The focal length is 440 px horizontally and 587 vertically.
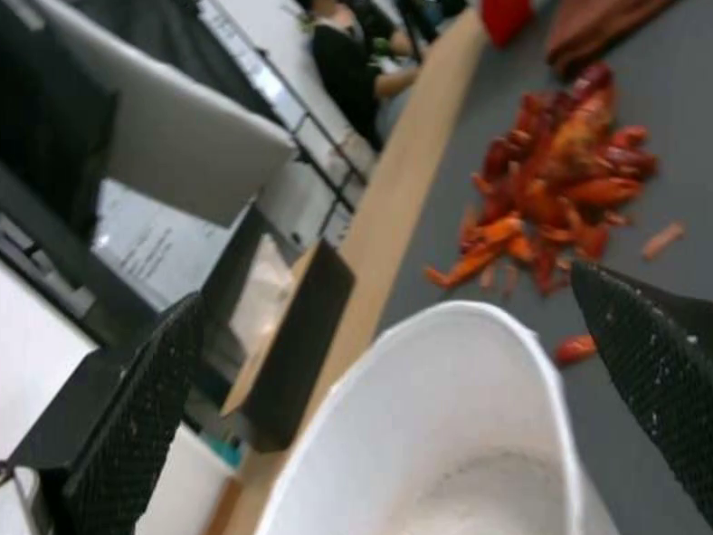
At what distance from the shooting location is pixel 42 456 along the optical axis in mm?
64

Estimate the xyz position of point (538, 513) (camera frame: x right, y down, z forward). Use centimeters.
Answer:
(10.1, 10.2, 25.2)

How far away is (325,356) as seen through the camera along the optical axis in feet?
1.968

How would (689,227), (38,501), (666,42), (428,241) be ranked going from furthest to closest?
1. (428,241)
2. (666,42)
3. (689,227)
4. (38,501)

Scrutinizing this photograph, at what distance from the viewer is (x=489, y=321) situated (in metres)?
0.239

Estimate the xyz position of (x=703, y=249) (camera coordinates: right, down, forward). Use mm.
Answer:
(203, -8, 262)

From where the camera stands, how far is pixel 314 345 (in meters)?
0.609

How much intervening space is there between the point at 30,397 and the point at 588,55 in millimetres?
727

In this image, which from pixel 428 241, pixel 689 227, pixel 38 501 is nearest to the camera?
pixel 38 501

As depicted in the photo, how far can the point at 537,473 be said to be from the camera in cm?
26.4

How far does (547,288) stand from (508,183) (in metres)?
0.118

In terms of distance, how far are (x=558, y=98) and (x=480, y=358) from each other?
0.265 m

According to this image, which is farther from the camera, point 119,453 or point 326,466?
point 326,466

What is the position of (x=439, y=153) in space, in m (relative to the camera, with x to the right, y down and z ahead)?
(0.119, -0.123, 0.639)

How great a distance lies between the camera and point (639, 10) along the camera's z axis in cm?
43.0

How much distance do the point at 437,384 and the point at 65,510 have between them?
256mm

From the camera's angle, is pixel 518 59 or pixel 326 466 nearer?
pixel 326 466

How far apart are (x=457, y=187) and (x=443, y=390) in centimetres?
28.2

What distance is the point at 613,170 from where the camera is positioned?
0.337 m

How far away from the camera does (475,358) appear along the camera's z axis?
26.7cm

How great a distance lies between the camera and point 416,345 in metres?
0.294

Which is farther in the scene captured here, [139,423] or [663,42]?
[663,42]
